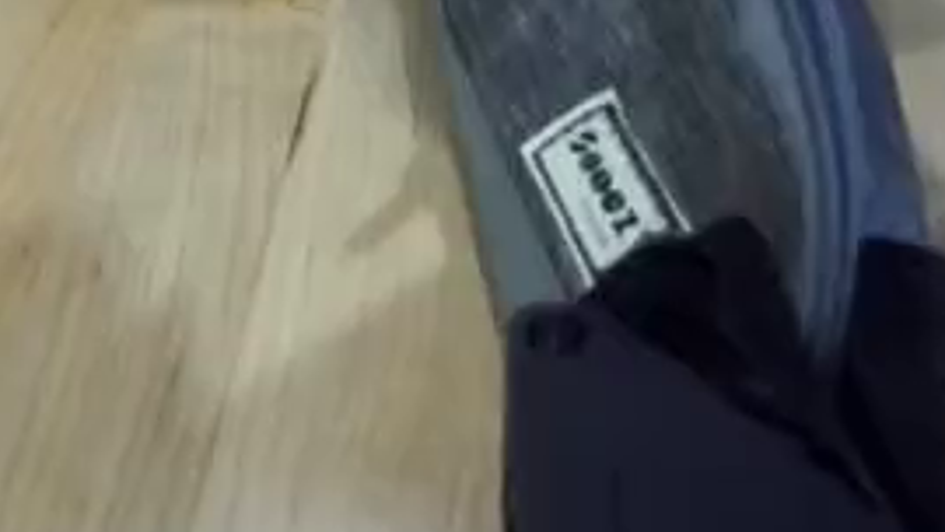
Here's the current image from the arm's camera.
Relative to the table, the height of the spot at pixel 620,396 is 12.1 cm.
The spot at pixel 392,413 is 0.0 cm above the table.
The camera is 21.5 cm above the table.
